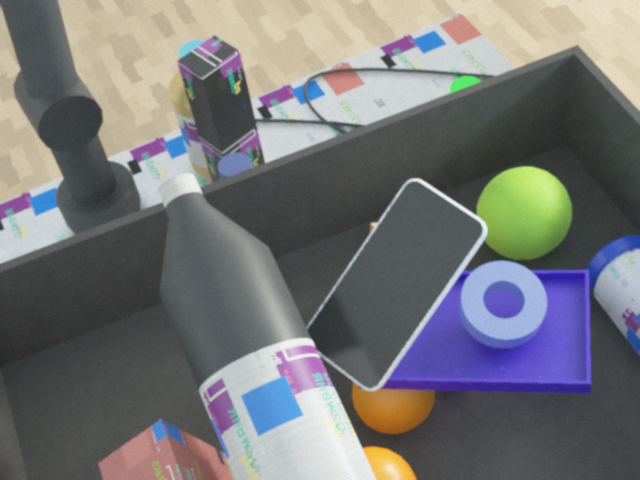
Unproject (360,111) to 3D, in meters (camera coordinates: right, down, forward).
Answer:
(0.043, -0.137, 1.084)

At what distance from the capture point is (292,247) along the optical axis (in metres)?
0.965

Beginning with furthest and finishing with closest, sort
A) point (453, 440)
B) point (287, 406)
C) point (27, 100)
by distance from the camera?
point (27, 100)
point (453, 440)
point (287, 406)

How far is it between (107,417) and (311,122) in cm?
38.3

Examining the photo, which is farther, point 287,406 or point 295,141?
point 295,141

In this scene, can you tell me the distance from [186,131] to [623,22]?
1.568 metres

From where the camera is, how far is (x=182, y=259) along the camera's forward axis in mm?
722

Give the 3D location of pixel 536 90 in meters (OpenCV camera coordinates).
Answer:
(0.200, -0.138, 0.942)

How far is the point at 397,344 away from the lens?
767mm

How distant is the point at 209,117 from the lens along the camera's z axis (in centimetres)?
89.4

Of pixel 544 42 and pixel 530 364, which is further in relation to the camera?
pixel 544 42

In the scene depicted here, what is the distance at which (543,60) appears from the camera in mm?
926

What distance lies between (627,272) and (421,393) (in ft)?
0.655

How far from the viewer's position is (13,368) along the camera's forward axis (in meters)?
0.922

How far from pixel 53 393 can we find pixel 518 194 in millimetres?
442

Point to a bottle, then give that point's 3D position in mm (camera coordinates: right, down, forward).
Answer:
(250, 349), at (-47, 74, 691)

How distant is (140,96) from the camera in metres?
2.320

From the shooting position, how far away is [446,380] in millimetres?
765
